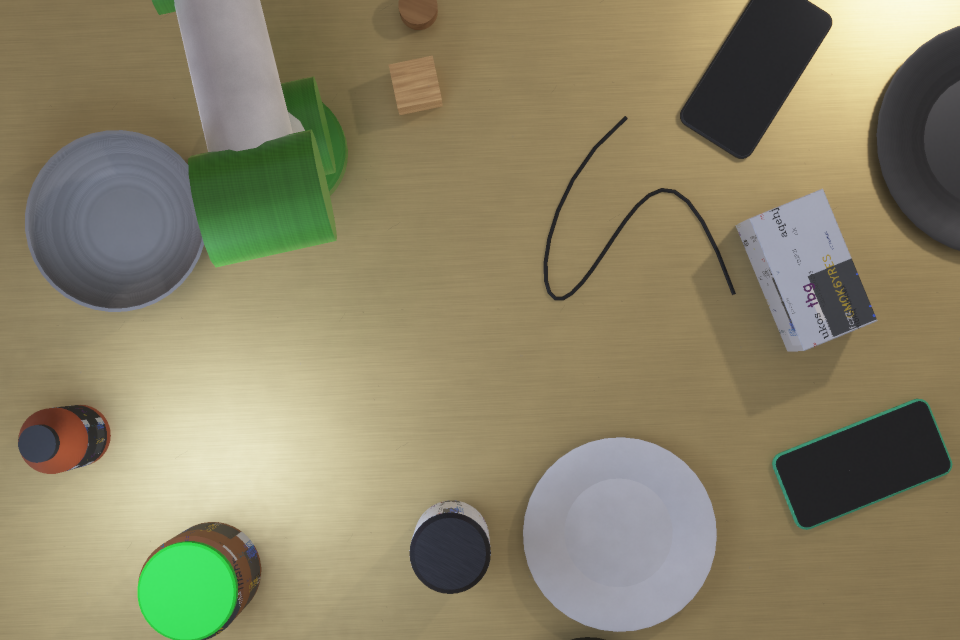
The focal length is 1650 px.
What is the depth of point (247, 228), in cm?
113.1
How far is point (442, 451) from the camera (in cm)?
145.9
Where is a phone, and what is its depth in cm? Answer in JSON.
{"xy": [862, 464], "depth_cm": 145.3}
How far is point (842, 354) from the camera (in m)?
1.46
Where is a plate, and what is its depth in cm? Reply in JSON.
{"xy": [619, 534], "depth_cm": 145.5}
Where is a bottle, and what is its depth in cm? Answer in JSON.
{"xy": [63, 438], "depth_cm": 133.4}
